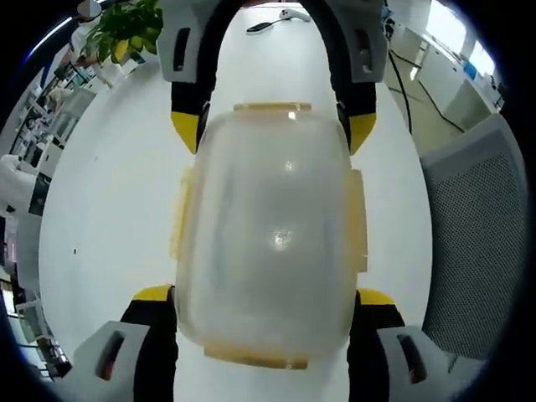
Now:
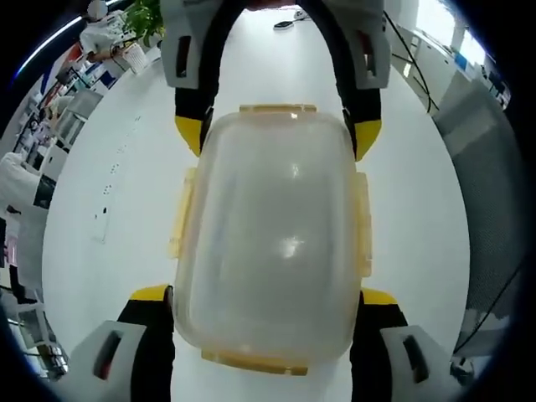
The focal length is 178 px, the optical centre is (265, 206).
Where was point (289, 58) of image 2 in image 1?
[232, 81]
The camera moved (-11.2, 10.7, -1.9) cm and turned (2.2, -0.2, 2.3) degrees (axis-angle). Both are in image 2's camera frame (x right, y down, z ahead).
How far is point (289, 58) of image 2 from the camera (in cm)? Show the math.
Match in image 1: (232, 81)
Lens distortion: too large to triangulate
Estimated depth ≈ 26.9 cm
